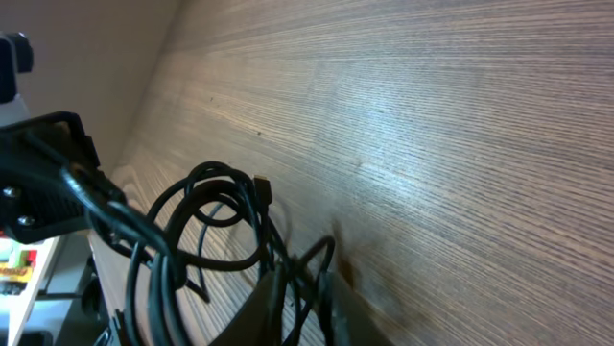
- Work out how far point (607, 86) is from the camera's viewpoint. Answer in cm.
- 16.5 centimeters from the camera.
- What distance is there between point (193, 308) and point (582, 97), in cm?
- Roughly 41.5 centimeters.
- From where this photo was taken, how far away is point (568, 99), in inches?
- Its depth is about 6.9 inches.
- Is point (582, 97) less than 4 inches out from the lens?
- No
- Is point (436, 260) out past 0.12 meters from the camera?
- Yes
